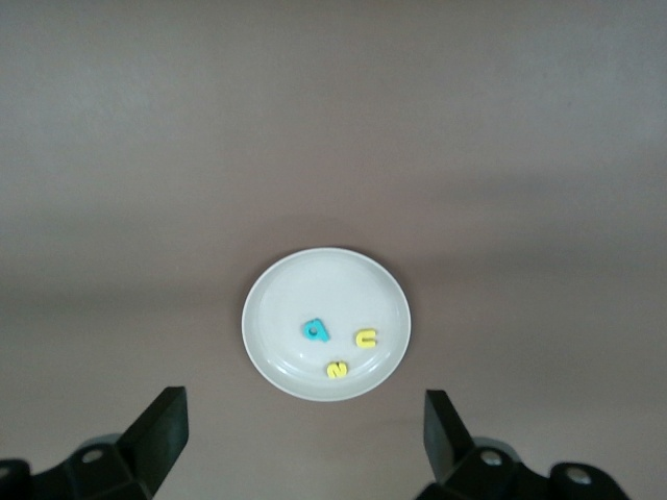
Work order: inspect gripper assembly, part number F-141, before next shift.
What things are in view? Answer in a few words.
white plate, one blue and two yellow letters, black gripper fingers
What distance is the spot at (287, 301) from the camera at in cm?
48.4 cm
Estimate depth: the point at (648, 380). I need it in cm.
52.7 cm
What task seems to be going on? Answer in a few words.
picking or placing letters on a plate
please estimate depth for the point at (166, 422)
I need it in cm.
13.1 cm
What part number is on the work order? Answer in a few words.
F-141
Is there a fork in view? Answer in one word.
No
